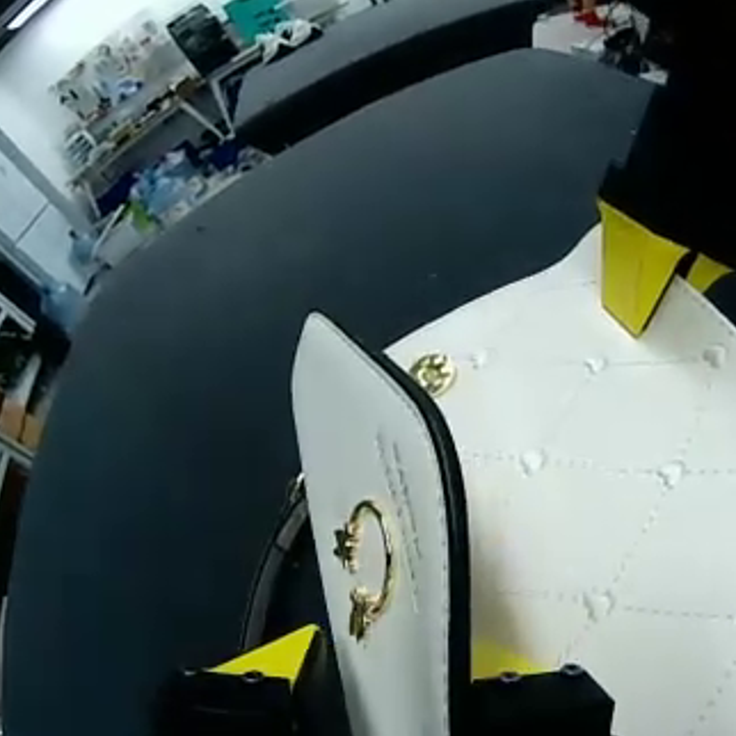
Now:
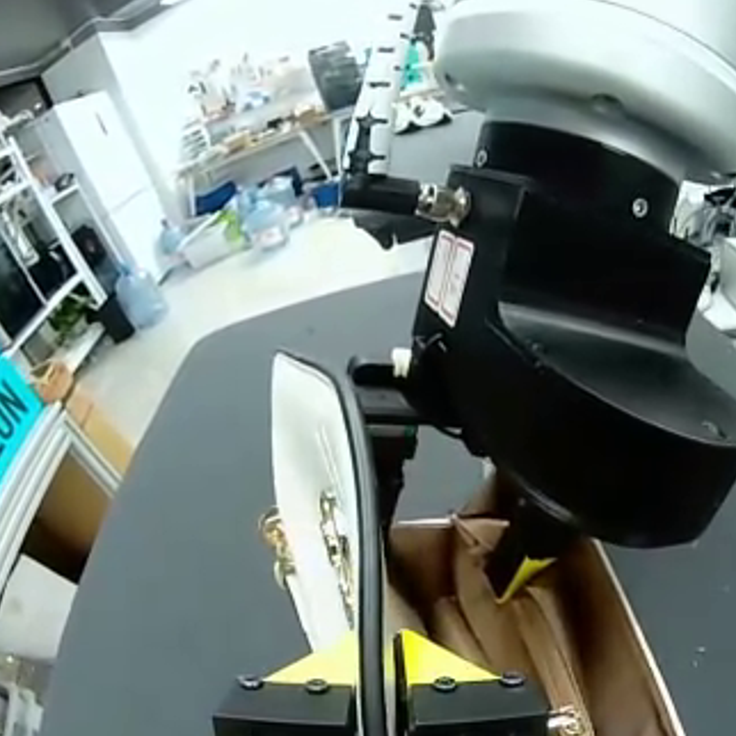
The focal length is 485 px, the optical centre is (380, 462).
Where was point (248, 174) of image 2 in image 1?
[141, 161]
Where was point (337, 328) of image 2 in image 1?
[233, 220]
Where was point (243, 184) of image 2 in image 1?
[138, 170]
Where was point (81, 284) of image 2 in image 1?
[7, 319]
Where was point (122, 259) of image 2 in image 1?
[39, 281]
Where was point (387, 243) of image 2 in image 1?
[278, 150]
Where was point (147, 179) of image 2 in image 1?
[43, 198]
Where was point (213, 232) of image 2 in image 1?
[122, 226]
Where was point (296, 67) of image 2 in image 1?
[159, 44]
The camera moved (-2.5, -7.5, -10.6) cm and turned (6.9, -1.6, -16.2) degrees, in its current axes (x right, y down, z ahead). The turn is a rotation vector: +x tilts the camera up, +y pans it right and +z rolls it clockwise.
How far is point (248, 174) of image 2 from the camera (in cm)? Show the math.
Match in image 1: (141, 161)
Lens distortion: too large to triangulate
Depth ≈ 375.8 cm
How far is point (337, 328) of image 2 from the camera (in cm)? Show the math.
Match in image 1: (233, 220)
Lens distortion: too large to triangulate
Depth ≈ 62.4 cm
